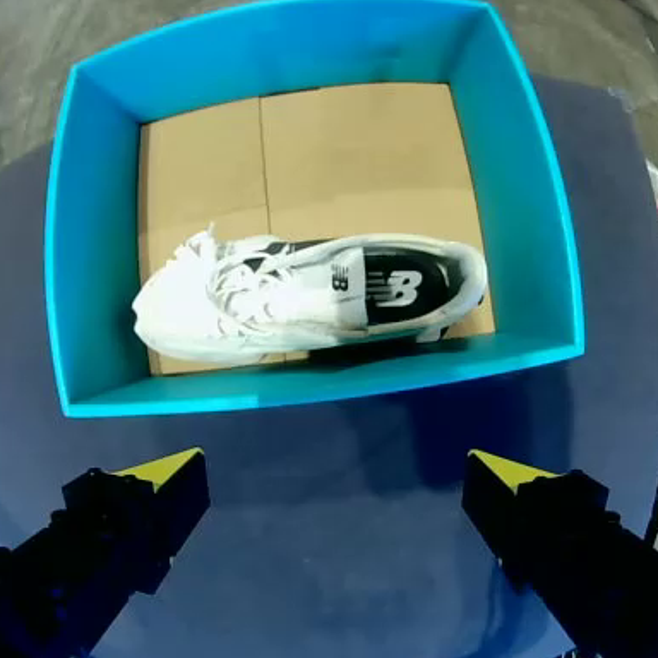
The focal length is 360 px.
- Teleop here, how wide is the white sneaker so I can set the jaws? Roughly is fine.
- Roughly 0.08 metres
- Checking: how far is the white sneaker from my camera right now? Roughly is fine.
- Roughly 0.24 metres
